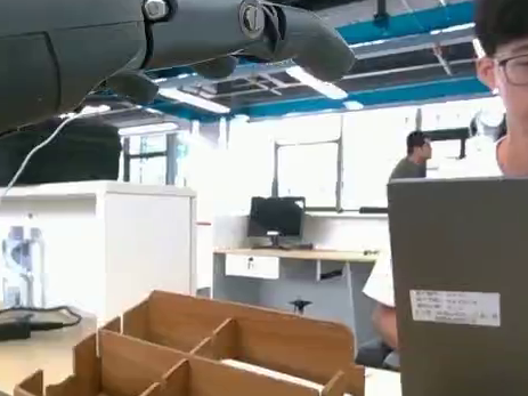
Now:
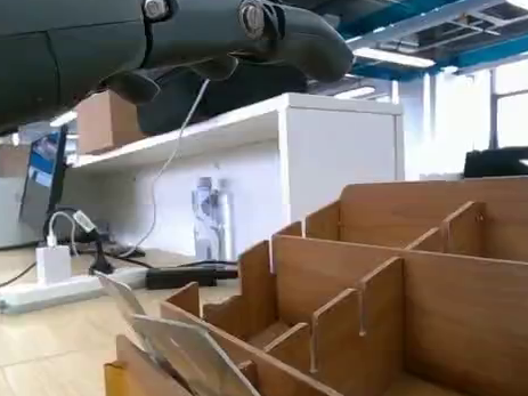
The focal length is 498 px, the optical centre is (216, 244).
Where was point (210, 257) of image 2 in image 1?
[18, 303]
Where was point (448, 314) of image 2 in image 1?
[212, 395]
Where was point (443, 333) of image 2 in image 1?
out of view
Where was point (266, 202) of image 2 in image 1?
[75, 253]
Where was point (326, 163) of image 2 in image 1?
[135, 237]
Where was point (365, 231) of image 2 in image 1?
[165, 324]
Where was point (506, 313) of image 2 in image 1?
out of view
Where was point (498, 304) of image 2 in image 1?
[237, 391]
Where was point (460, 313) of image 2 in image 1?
[218, 395]
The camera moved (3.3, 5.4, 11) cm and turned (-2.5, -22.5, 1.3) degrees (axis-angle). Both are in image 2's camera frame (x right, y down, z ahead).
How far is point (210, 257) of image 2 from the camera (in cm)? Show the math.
Match in image 1: (18, 303)
Lens distortion: small
Corrected for the turn = (18, 303) rotated by (2.5, 22.5, -1.3) degrees = (224, 279)
Shift in y = 279 - 257 = 22 px
Pixels from centre = 279 - 244 = 35 px
Depth = (focal length * move down - pixels from centre * move ahead) / shift = (498 * 5.4 - 35 * 11) / 22 = (2689.2 - 385) / 22 = 2304.2 / 22 = 104.7 cm
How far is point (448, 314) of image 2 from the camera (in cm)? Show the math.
Match in image 1: (212, 395)
Lens distortion: small
Corrected for the turn = (212, 395) rotated by (2.5, 22.5, -1.3) degrees = (420, 380)
Shift in y = 380 - 314 = 66 px
Pixels from centre = 380 - 244 = 136 px
Depth = (focal length * move down - pixels from centre * move ahead) / shift = (498 * 5.4 - 136 * 11) / 66 = (2689.2 - 1496) / 66 = 1193.2 / 66 = 18.1 cm
